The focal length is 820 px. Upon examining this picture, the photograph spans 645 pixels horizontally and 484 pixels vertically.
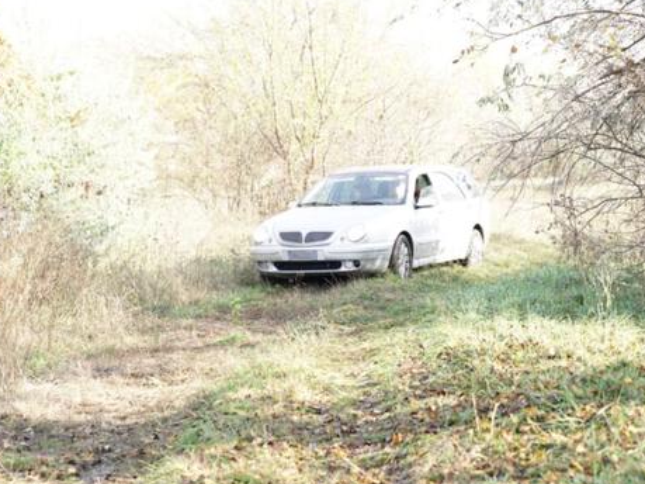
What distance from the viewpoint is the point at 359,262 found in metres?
10.4

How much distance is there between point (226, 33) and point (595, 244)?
38.6ft

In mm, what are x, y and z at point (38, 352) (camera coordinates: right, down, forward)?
(-2579, 1002, 7494)

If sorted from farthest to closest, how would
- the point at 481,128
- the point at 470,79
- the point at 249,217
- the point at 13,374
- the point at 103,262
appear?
the point at 470,79, the point at 249,217, the point at 103,262, the point at 481,128, the point at 13,374

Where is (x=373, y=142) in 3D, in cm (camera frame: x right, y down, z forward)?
(108, -212, 1757)

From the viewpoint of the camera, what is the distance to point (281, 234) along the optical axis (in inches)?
422

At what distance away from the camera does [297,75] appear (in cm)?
1739

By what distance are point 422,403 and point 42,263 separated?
4.77 meters

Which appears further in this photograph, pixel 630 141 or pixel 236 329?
pixel 236 329

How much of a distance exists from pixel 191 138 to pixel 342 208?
10272mm

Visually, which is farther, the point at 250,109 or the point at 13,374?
the point at 250,109

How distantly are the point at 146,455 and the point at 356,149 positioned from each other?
512 inches

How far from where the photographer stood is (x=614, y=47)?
199 inches

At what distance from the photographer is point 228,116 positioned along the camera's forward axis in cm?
1843

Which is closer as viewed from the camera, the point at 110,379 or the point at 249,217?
the point at 110,379

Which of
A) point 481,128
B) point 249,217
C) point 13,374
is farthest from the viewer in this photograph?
point 249,217

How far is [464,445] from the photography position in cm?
459

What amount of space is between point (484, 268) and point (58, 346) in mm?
7083

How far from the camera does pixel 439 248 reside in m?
11.8

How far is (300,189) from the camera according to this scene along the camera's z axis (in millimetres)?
17448

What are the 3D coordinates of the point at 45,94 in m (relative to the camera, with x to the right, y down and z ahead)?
(-4.35, -2.31, 12.98)

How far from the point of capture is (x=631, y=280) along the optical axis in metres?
8.05

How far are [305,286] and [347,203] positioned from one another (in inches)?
55.0
